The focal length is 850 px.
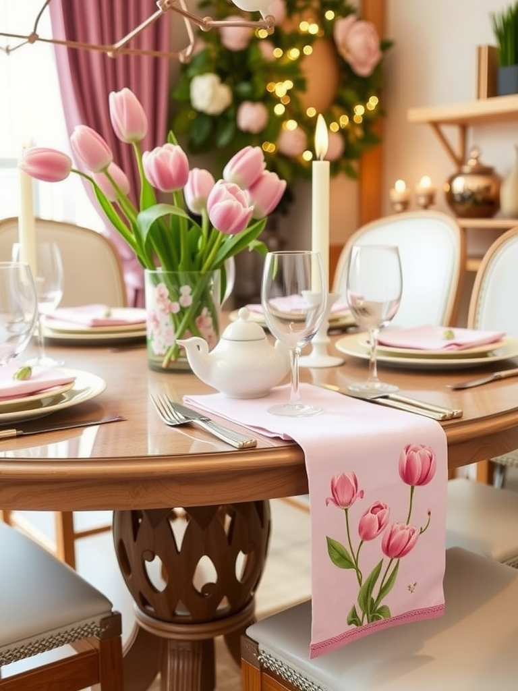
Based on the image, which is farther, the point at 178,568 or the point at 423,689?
the point at 178,568

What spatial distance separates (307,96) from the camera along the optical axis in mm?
3793

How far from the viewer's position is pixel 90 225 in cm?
361

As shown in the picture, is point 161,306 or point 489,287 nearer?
point 161,306

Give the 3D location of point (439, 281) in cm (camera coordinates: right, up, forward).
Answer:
(48, 17, 224)

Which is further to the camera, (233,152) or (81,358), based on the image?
(233,152)

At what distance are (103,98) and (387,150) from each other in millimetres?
1450

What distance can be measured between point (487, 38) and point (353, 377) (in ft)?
8.81

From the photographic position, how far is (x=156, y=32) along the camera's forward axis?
3477mm

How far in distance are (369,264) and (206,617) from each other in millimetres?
760

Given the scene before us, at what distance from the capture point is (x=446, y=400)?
47.3 inches

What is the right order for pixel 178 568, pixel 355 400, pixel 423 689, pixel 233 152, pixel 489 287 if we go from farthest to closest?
pixel 233 152 → pixel 489 287 → pixel 178 568 → pixel 355 400 → pixel 423 689

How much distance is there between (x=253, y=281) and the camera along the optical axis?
3916 millimetres

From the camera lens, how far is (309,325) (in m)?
1.10

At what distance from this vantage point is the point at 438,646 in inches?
41.8

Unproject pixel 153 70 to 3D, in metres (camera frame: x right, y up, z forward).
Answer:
(-0.44, 1.14, 3.50)

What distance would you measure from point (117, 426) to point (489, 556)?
806 mm

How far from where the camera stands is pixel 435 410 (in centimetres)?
111

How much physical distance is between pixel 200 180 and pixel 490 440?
663mm

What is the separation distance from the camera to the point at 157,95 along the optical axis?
353 cm

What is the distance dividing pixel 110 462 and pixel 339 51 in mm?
3241

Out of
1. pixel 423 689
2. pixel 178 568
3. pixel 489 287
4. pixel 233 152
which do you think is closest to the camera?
pixel 423 689

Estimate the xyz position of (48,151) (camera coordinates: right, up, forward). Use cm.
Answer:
(-33, 30, 133)
